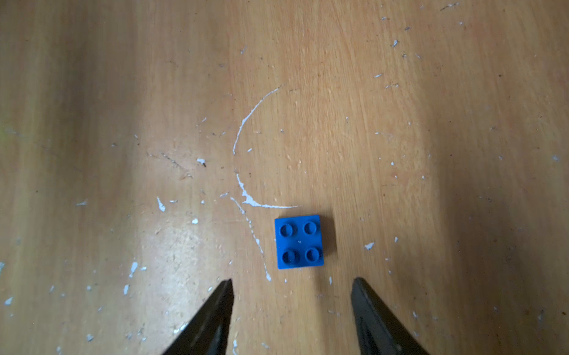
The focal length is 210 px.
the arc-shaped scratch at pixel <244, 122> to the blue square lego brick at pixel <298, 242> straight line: 10.0 cm
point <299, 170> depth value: 16.5 cm
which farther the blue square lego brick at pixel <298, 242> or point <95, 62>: point <95, 62>
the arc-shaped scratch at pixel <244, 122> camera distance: 17.2 cm
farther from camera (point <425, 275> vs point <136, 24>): point <136, 24>
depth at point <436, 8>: 17.9 cm
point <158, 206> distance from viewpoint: 16.6 cm
